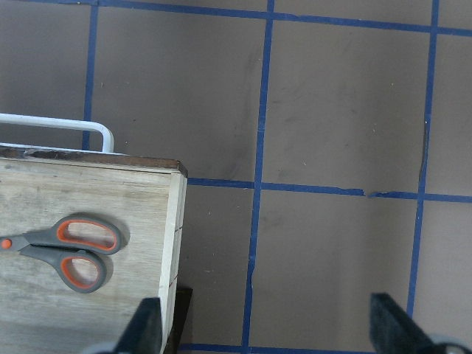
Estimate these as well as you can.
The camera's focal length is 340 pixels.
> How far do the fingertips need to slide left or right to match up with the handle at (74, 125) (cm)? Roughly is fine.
left by 18
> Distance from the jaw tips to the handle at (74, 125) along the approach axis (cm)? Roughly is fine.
20
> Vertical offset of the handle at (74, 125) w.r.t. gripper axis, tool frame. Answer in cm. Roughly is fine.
up by 9
